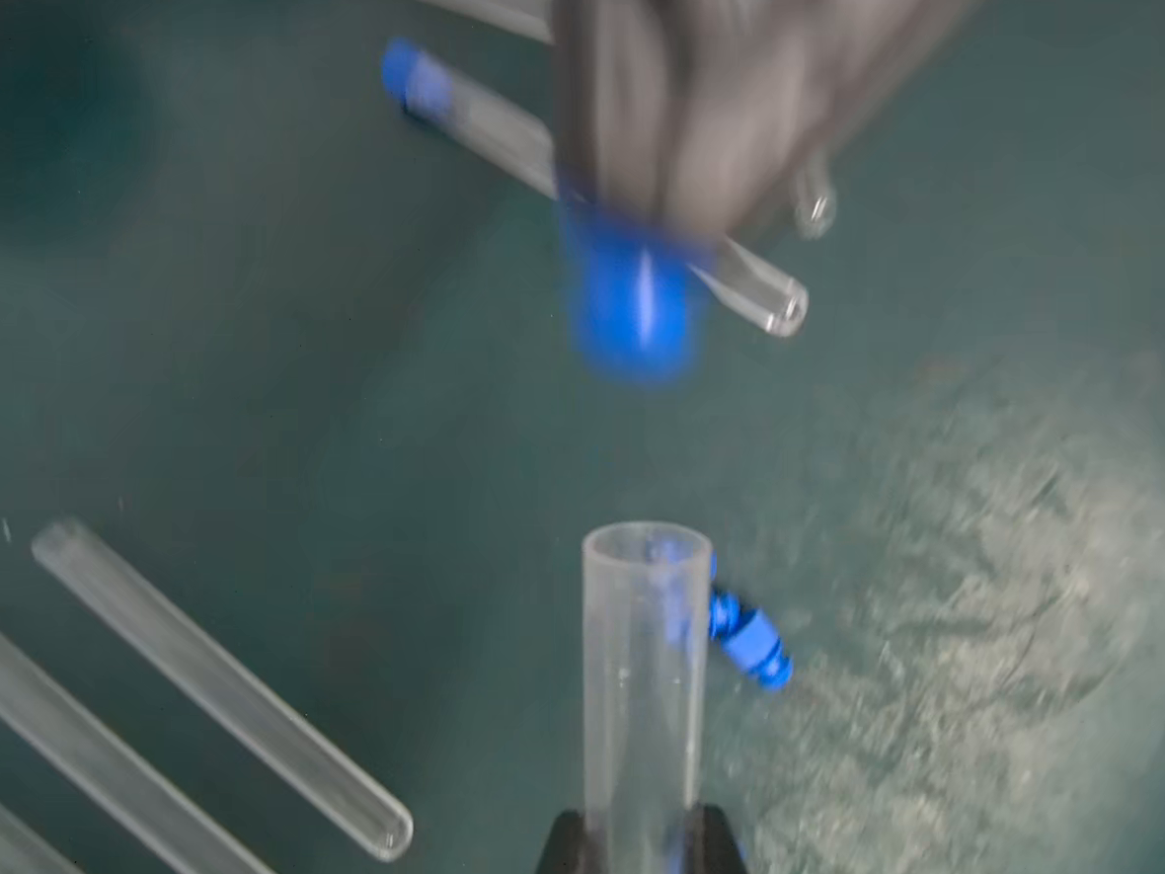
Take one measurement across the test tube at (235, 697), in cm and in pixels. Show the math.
Real size ≈ 15.8 cm
Endpoints: (44, 530), (407, 848)
Size in pixels = sqrt((407 - 44)^2 + (848 - 530)^2) = 483 px
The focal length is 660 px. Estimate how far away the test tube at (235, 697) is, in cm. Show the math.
Depth = focal length * real size / size in pixels = 660 * 15.8 / 483 = 21.6 cm
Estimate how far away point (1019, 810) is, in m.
0.199
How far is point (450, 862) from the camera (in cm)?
20.6
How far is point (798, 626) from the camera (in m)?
0.206
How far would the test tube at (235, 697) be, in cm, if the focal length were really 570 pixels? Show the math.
Depth = focal length * real size / size in pixels = 570 * 15.8 / 483 = 18.6 cm
